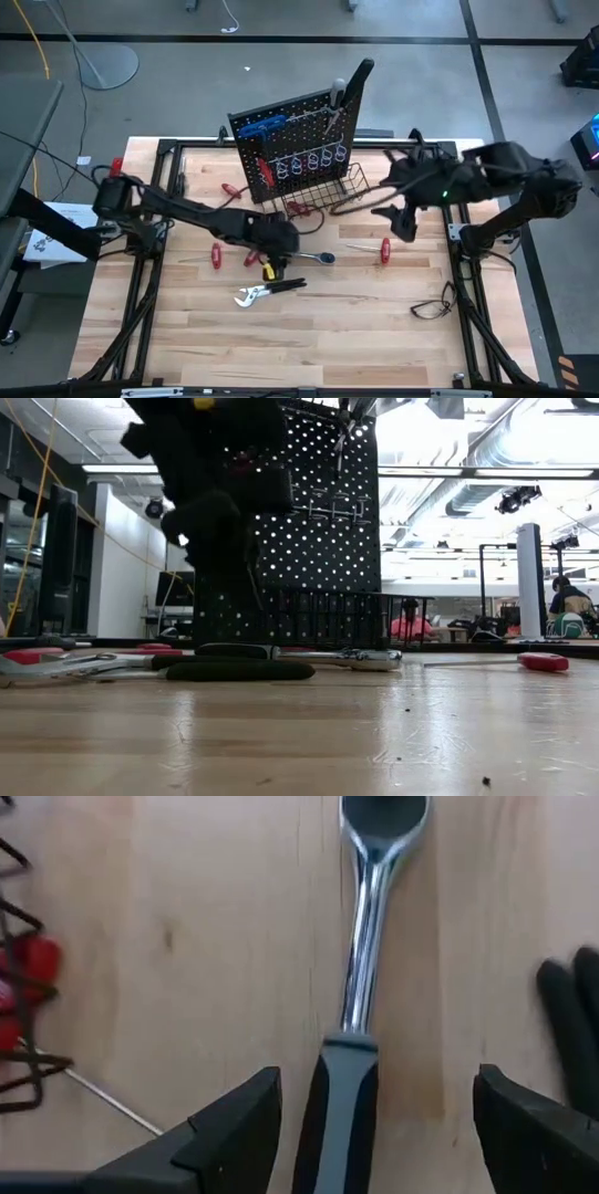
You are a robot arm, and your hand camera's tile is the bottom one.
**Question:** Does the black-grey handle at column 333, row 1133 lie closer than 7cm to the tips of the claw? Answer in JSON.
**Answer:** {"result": true}

